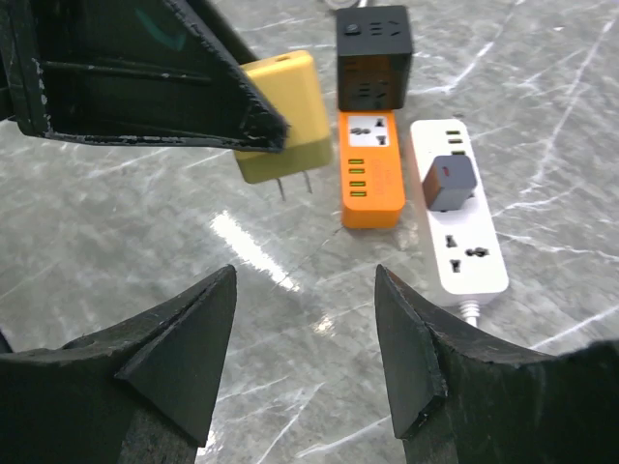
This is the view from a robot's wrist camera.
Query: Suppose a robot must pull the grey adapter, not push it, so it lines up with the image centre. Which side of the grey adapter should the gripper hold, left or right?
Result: Left.
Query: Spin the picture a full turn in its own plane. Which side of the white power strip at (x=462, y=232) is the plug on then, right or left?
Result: Left.
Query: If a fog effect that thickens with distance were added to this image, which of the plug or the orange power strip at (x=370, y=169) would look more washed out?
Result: The orange power strip.
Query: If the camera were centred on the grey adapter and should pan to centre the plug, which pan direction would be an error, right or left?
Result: Right.
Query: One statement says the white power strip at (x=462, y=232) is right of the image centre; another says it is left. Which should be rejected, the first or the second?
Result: The second.
